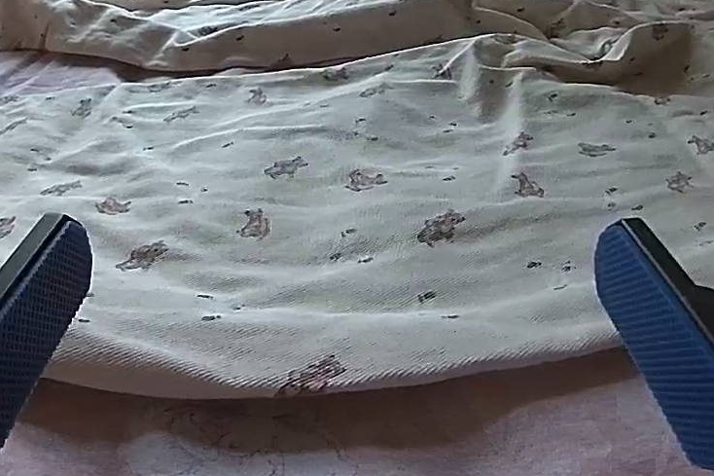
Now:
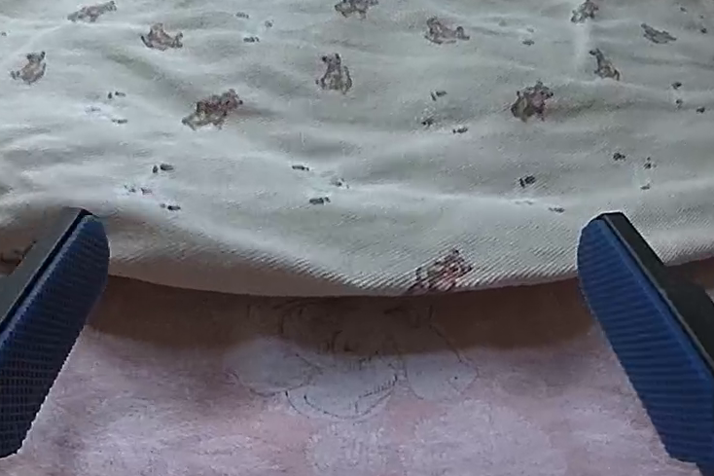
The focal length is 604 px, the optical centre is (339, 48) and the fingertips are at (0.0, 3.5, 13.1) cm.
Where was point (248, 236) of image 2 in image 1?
[140, 343]
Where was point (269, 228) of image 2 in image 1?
[162, 338]
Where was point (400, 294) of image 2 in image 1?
[274, 394]
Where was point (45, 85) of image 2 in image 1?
[9, 239]
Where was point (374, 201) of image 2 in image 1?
[264, 318]
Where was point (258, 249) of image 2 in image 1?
[146, 353]
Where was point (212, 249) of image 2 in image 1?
[107, 352]
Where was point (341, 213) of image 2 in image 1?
[229, 328]
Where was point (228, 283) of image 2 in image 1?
[122, 384]
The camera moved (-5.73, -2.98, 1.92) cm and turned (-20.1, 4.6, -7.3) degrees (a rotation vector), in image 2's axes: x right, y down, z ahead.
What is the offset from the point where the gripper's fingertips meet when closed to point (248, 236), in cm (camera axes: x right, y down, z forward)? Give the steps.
Same point in image 1: (140, 343)
Lens distortion: too large to triangulate
Estimated depth ≈ 15.9 cm
Right of the camera ≈ -2.5 cm
Down from the camera ≈ 5.2 cm
From the fingertips = (right, down, depth) - fingertips = (-2.5, 5.2, 15.9) - (0.0, 3.5, 13.1) = (-2.5, 1.7, 2.8) cm
Would the fingertips close on that exact spot? no
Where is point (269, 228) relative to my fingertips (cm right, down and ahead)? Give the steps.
Same point in image 1: (162, 338)
Lens distortion: too large to triangulate
Estimated depth ≈ 16.3 cm
Right of the camera = (x - centre x) · depth / focal length = (269 - 339) · 16.3 / 604 = -1.9 cm
Down from the camera = (y - centre y) · depth / focal length = (228 - 48) · 16.3 / 604 = 4.9 cm
From the fingertips = (right, down, depth) - fingertips = (-1.9, 4.9, 16.3) - (0.0, 3.5, 13.1) = (-1.9, 1.4, 3.2) cm
Would the fingertips close on that exact spot? no
